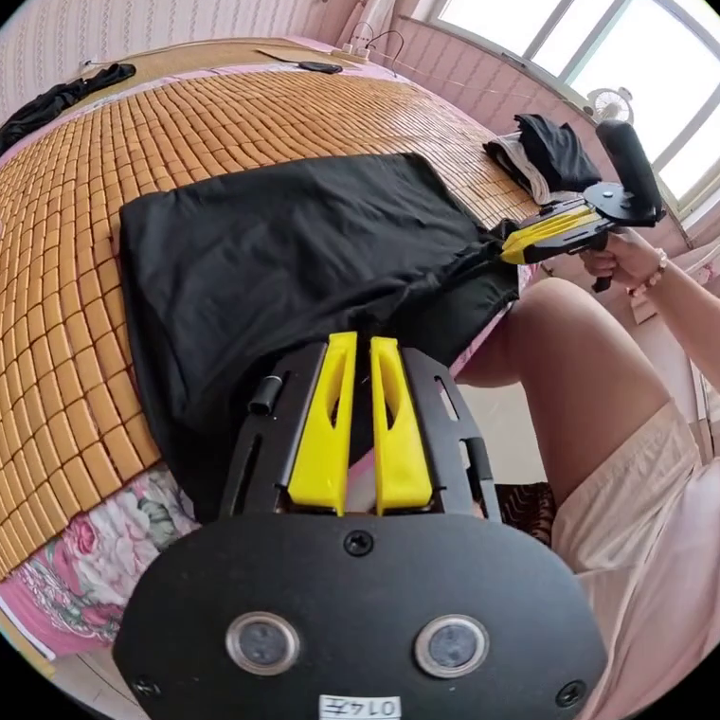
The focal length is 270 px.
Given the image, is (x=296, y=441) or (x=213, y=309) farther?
(x=213, y=309)

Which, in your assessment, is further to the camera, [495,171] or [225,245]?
[495,171]

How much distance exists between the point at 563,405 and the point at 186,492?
1.297 feet

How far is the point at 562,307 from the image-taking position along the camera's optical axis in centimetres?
32.3

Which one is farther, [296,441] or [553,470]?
[553,470]

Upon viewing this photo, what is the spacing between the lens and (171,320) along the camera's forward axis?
17.8 cm

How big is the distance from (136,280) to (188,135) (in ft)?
1.051

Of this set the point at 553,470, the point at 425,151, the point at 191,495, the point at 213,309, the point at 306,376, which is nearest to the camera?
the point at 306,376

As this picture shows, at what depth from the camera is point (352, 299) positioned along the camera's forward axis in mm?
234

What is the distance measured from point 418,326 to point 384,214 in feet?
0.518

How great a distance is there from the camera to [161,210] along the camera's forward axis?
7.81 inches

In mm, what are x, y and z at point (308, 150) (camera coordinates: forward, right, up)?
(336, -86, 330)

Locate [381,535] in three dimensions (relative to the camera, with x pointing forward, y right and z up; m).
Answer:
(0.050, 0.004, -0.038)

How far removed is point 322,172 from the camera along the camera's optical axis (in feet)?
0.909

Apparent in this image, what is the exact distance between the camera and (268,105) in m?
0.367

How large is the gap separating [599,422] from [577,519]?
11.2 cm

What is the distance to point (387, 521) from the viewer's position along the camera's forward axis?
5.3 cm

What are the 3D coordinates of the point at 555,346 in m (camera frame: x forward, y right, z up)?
(0.309, 0.271, 0.013)

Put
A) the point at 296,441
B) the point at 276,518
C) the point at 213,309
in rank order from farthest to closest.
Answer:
the point at 213,309 → the point at 296,441 → the point at 276,518

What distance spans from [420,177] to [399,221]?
12.8 centimetres

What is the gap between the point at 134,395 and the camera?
0.166 meters

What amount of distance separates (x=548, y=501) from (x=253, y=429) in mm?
359

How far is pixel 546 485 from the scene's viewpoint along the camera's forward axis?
282 millimetres
